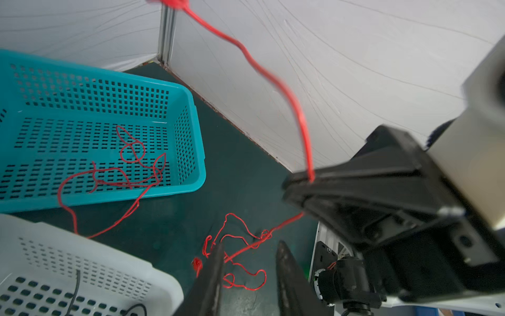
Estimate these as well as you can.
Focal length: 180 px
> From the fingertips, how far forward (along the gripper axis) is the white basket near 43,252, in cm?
Roughly 8.2 cm.
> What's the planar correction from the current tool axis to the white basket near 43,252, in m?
0.259 m left / 0.117 m down.
